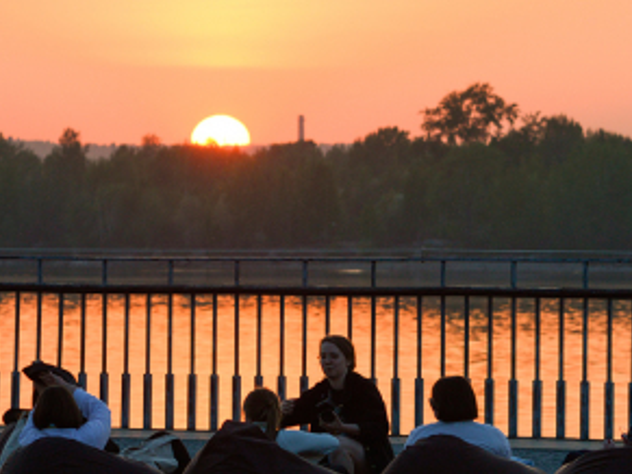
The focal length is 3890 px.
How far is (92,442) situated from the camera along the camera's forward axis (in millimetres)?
18243

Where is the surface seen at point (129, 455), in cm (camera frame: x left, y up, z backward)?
(93, -108, -1936)

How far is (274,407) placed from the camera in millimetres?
17967

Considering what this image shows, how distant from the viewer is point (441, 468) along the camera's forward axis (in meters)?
17.5

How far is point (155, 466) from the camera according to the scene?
743 inches

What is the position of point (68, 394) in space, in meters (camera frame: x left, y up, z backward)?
(1.14, -0.73, -18.01)

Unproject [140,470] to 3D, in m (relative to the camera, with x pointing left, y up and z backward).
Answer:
(0.81, -1.07, -17.88)

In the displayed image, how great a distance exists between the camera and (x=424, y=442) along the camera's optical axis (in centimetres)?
1765

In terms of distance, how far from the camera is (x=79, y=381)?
20.8 meters

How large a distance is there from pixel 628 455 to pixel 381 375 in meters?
48.5

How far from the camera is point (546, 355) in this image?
7327 centimetres

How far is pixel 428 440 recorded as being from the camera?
695 inches

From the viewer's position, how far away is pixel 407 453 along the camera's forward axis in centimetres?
1771

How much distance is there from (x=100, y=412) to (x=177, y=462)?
0.81m
